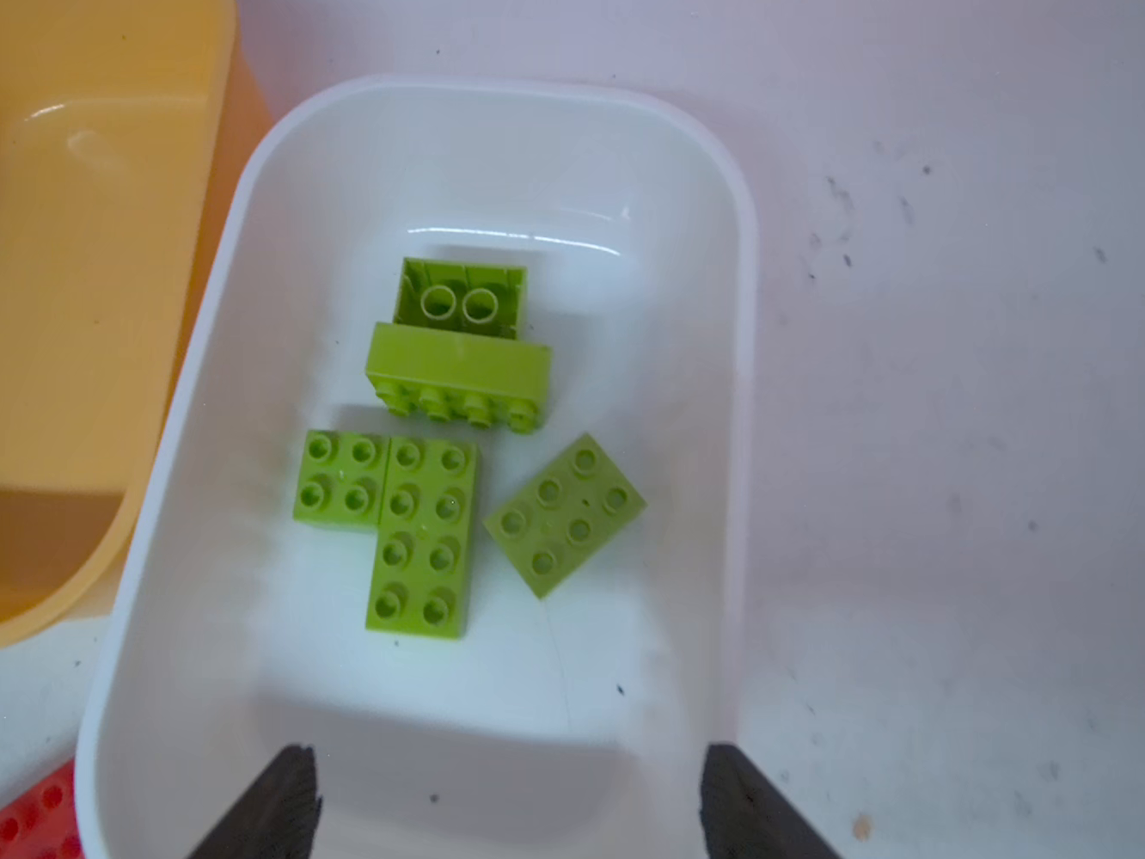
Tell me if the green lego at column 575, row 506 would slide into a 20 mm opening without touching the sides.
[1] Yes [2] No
2
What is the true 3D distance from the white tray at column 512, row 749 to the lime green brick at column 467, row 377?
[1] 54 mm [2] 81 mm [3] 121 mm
3
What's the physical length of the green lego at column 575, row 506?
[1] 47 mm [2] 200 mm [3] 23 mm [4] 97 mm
1
